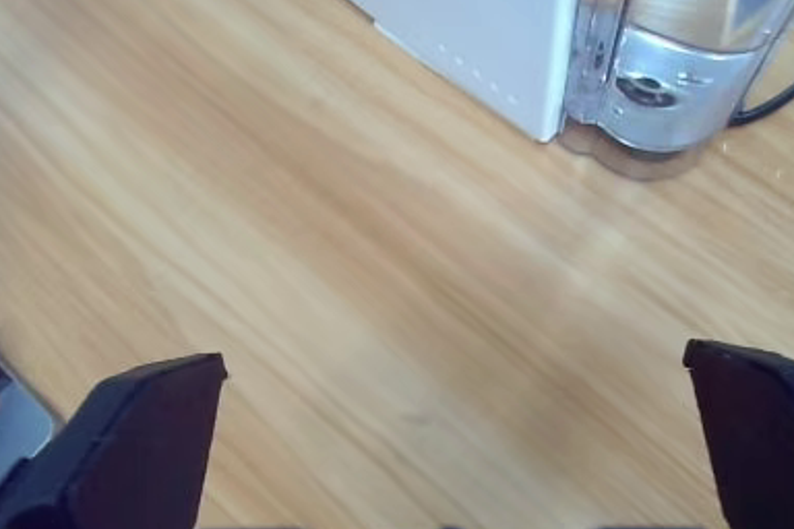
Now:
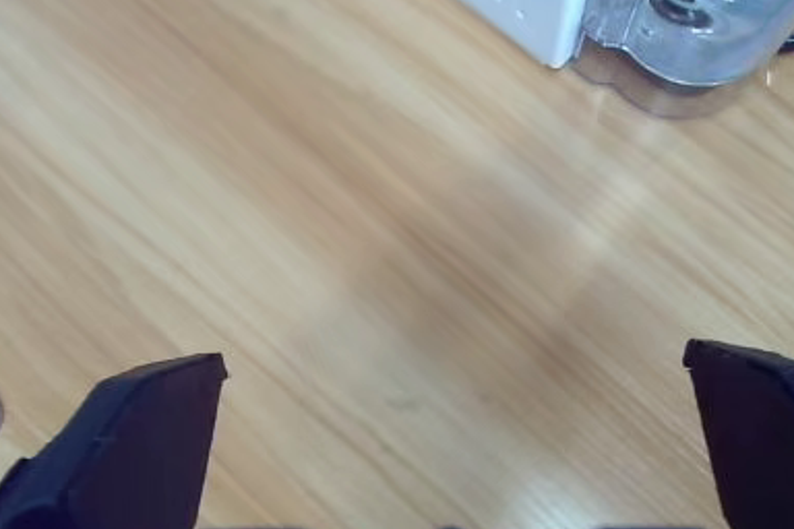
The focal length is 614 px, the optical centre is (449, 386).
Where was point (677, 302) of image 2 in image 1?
[656, 330]
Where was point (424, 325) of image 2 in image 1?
[435, 351]
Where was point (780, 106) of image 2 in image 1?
[735, 168]
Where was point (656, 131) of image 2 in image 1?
[631, 191]
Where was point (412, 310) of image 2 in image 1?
[424, 339]
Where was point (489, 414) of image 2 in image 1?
[491, 427]
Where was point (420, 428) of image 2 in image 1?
[431, 440]
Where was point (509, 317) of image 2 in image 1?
[508, 344]
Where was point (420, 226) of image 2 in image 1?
[432, 269]
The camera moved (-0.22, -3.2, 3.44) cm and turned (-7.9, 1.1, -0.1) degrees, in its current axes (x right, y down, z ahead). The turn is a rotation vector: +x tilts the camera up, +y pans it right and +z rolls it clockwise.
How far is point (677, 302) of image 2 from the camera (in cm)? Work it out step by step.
Same point in image 1: (656, 330)
Lens distortion: small
Corrected for the turn = (656, 330) rotated by (7.9, -1.1, 0.1) degrees = (648, 244)
Parallax in y = 244 - 302 = -58 px
Pixels from centre = 244 - 386 = -142 px
Depth = (focal length · move down - pixels from centre · move ahead) / parallax = (614 · (-3.2) - (-142) · 3.44) / (-58) = (-1964.8 - (-488.48)) / (-58) = -1476.32 / (-58) = 25.5 cm
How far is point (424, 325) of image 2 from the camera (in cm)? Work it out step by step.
Same point in image 1: (435, 351)
Lens distortion: small
Corrected for the turn = (435, 351) rotated by (7.9, -1.1, 0.1) degrees = (423, 265)
Parallax in y = 265 - 325 = -60 px
Pixels from centre = 265 - 386 = -121 px
Depth = (focal length · move down - pixels from centre · move ahead) / parallax = (614 · (-3.2) - (-121) · 3.44) / (-60) = (-1964.8 - (-416.24)) / (-60) = -1548.56 / (-60) = 25.8 cm
